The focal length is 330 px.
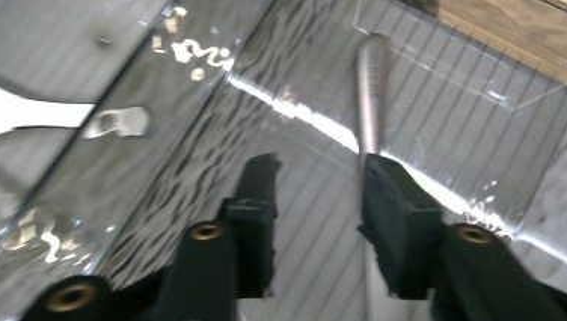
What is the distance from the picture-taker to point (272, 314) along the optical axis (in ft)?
0.55

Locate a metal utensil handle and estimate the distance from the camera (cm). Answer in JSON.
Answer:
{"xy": [373, 88], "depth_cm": 18.3}

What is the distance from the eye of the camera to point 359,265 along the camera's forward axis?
0.558 ft

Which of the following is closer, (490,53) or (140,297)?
(140,297)

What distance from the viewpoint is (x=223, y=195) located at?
0.18 meters

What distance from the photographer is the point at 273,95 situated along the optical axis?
18.6 cm

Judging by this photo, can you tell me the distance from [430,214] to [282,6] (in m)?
0.14

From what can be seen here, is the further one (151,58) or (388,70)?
(388,70)

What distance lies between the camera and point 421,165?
0.18 meters

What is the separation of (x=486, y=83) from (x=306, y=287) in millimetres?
149

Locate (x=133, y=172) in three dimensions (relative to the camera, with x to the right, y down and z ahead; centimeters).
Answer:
(-6.2, 0.5, 13.6)

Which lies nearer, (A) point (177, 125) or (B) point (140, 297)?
(B) point (140, 297)

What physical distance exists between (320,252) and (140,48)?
126mm

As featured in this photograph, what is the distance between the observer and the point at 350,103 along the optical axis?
0.18 meters

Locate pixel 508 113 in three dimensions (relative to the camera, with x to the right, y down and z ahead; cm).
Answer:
(12.4, -2.6, 17.8)

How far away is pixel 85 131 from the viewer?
11.3 centimetres

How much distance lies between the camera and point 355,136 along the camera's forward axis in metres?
0.18

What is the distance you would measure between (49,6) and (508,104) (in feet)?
0.92
